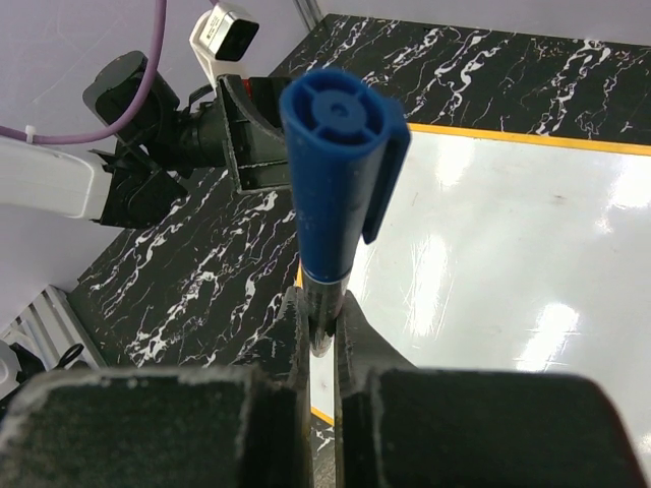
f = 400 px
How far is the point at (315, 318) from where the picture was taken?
Approximately 114 millimeters.

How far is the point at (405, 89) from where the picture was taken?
Approximately 607 millimeters.

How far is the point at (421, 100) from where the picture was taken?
Approximately 583 millimeters.

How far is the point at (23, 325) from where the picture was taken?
Approximately 668 millimeters.

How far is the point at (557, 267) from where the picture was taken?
Approximately 275 millimeters.

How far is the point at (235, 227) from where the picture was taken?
Approximately 594 millimeters.

